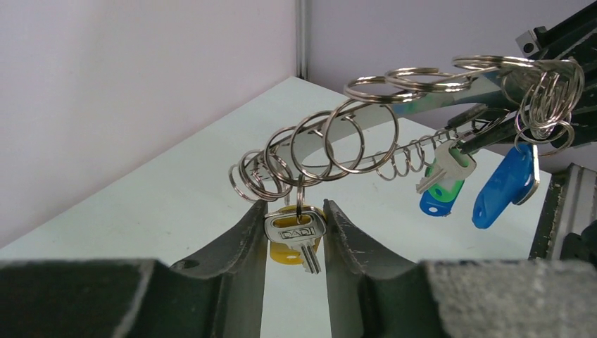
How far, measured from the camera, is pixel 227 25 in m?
0.683

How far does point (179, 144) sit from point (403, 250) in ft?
1.737

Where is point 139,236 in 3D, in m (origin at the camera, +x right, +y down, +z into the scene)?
(-0.280, 0.116, 0.522)

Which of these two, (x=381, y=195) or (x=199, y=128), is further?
(x=199, y=128)

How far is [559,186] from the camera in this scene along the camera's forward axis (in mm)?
615

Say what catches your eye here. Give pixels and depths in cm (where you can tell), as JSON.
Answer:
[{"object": "small rings", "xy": [358, 134]}, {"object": "silver key", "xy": [296, 231], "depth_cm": 12.4}, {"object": "yellow tag", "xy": [281, 253]}, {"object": "blue-tagged keys", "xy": [503, 186]}]

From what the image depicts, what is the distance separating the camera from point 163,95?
632mm

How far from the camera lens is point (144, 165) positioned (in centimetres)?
64.9

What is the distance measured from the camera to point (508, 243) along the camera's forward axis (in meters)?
0.513

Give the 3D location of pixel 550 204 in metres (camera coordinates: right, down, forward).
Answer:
(0.483, 0.068, 0.579)

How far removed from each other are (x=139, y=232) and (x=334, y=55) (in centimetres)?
68.0

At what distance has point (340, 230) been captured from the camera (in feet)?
0.334

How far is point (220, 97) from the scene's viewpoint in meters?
0.755

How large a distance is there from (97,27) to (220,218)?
37.5cm

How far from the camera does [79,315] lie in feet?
0.102

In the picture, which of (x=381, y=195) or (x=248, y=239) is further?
(x=381, y=195)

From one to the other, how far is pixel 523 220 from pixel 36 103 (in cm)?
84.6

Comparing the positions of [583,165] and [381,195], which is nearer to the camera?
[381,195]
